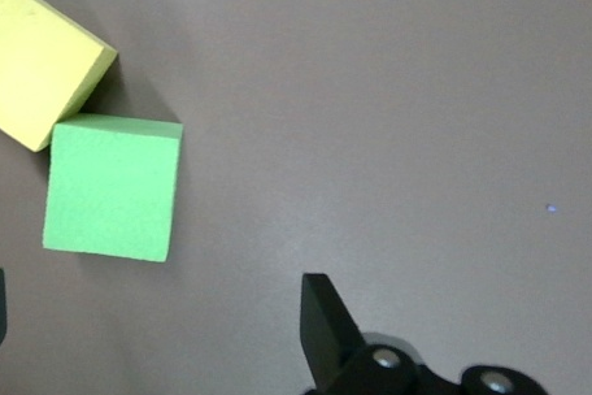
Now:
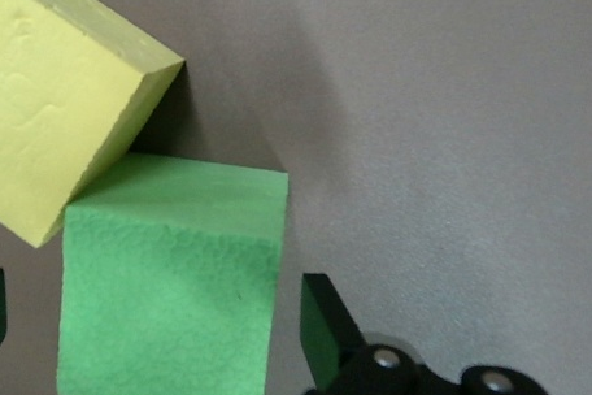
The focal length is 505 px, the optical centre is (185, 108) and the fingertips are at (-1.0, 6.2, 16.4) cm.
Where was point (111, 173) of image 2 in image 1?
[75, 116]
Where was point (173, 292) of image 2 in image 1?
[117, 173]
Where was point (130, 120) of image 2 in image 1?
[89, 80]
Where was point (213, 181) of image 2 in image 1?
[138, 123]
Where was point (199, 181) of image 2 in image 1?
[130, 122]
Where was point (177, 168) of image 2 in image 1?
[114, 118]
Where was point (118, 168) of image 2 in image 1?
[78, 115]
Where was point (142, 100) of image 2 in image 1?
[97, 68]
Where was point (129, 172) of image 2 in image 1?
[85, 117]
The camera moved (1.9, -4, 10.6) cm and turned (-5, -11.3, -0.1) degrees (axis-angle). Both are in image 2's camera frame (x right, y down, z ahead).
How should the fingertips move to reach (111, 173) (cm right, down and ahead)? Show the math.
In image 1: (75, 116)
Lens distortion: small
Corrected for the turn = (75, 116) rotated by (5, 11.3, 0.1) degrees = (176, 72)
Disparity in y = 72 − 173 = -101 px
Pixels from centre = 72 − 108 = -36 px
Depth = (focal length × move down − pixels from centre × move ahead) ÷ disparity = (505 × (-4) − (-36) × 10.6) ÷ (-101) = (-2020 − (-381.6)) ÷ (-101) = -1638.4 ÷ (-101) = 16.2 cm
Right of the camera = (x − centre x) × depth ÷ focal length = (111 − 185) × 16.2 ÷ 505 = -2.4 cm
Down from the camera = (y − centre y) × depth ÷ focal length = (173 − 108) × 16.2 ÷ 505 = 2.1 cm
From the fingertips = (right, down, depth) − fingertips = (-2.4, 2.1, 16.2) − (-1.0, 6.2, 16.4) = (-1.4, -4.1, -0.2) cm
Between the fingers? no
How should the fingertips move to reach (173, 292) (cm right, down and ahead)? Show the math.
In image 1: (117, 173)
Lens distortion: small
Corrected for the turn = (117, 173) rotated by (5, 11.3, 0.1) degrees = (217, 128)
Disparity in y = 128 − 292 = -164 px
Pixels from centre = 128 − 108 = 20 px
Depth = (focal length × move down − pixels from centre × move ahead) ÷ disparity = (505 × (-4) − 20 × 10.6) ÷ (-164) = (-2020 − 212) ÷ (-164) = -2232 ÷ (-164) = 13.6 cm
Right of the camera = (x − centre x) × depth ÷ focal length = (173 − 185) × 13.6 ÷ 505 = -0.3 cm
Down from the camera = (y − centre y) × depth ÷ focal length = (292 − 108) × 13.6 ÷ 505 = 5.0 cm
From the fingertips = (right, down, depth) − fingertips = (-0.3, 5.0, 13.6) − (-1.0, 6.2, 16.4) = (0.7, -1.2, -2.8) cm
Between the fingers? maybe
